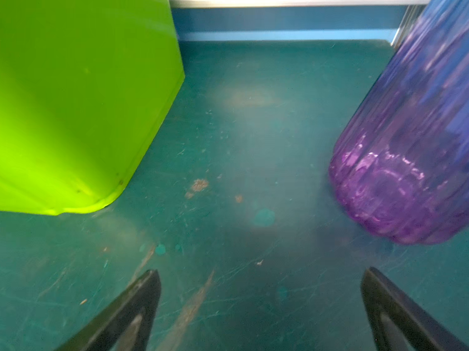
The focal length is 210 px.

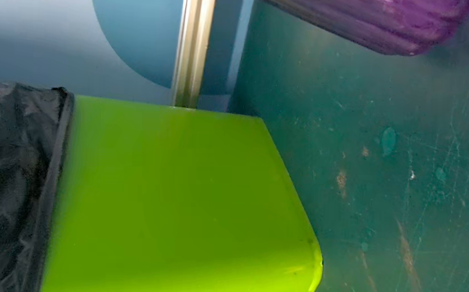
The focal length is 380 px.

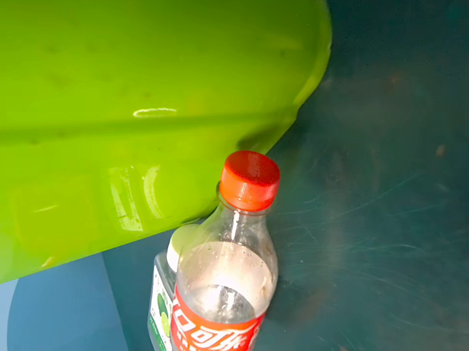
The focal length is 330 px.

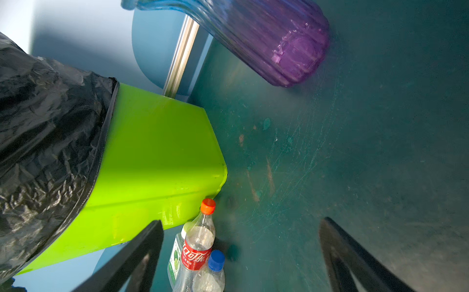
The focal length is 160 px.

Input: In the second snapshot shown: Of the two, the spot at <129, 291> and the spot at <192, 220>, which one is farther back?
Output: The spot at <192, 220>.
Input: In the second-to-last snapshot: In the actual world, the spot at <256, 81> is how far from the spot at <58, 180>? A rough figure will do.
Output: Close to 88 mm.
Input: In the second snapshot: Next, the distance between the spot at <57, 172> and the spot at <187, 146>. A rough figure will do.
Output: Around 119 mm, point to point.
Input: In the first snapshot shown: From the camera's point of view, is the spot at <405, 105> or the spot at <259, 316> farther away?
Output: The more distant is the spot at <259, 316>.
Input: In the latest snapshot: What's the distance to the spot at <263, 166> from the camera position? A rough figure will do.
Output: Around 283 mm.
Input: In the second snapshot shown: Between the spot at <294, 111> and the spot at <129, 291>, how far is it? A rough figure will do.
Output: It comes to 224 mm.
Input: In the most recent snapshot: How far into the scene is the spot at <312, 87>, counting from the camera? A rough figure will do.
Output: Its depth is about 231 mm.
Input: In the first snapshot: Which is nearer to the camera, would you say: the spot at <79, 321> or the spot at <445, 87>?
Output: the spot at <445, 87>
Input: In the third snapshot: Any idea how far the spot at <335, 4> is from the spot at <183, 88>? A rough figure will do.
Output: Best guess: 81 mm.
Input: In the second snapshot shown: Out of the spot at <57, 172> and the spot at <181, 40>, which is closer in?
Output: The spot at <57, 172>, it seems.
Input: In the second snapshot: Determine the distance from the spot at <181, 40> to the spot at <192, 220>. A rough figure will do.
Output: Estimated: 236 mm.
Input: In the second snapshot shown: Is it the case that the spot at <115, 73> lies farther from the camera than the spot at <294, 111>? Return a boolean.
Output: True
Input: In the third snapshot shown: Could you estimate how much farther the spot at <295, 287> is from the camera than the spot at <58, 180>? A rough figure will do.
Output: It's 61 mm deeper.
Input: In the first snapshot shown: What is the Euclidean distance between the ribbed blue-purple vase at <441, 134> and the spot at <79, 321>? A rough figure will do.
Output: approx 237 mm
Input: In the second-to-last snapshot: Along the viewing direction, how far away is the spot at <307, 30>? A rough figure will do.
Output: It's 144 mm away.
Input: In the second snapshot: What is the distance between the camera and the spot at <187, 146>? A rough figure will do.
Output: Close to 413 mm.
